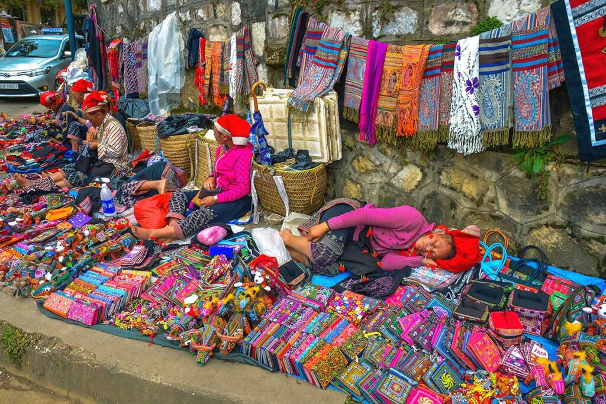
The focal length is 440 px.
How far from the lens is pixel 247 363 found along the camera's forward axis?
2762 mm

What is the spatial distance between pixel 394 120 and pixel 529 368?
2.18 metres

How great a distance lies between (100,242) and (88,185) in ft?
5.62

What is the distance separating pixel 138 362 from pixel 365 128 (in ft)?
8.78

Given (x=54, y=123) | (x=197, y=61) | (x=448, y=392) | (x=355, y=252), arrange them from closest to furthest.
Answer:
1. (x=448, y=392)
2. (x=355, y=252)
3. (x=197, y=61)
4. (x=54, y=123)

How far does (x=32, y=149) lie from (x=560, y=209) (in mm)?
7291

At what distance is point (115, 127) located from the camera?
5.59 metres

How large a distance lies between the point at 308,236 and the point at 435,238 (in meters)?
1.08

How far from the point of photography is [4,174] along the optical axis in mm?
6180

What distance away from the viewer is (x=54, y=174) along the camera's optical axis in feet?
18.4

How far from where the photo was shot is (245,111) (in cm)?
582

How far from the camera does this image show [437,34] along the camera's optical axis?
361cm

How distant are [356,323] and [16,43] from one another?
45.4 ft

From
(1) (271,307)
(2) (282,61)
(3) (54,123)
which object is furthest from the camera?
(3) (54,123)

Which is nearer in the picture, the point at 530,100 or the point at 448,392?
the point at 448,392

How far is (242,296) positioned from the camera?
9.84 feet

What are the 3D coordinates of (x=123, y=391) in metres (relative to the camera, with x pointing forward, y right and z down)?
(2.70, -1.10, 1.16)

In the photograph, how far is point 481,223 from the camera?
3742mm

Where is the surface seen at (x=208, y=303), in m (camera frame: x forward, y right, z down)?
(2.92, -0.63, 0.67)

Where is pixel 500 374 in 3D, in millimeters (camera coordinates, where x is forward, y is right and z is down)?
(2545, 1139, 993)

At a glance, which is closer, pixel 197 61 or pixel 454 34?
pixel 454 34

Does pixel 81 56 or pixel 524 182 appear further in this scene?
pixel 81 56

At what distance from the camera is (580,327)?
2.67 meters
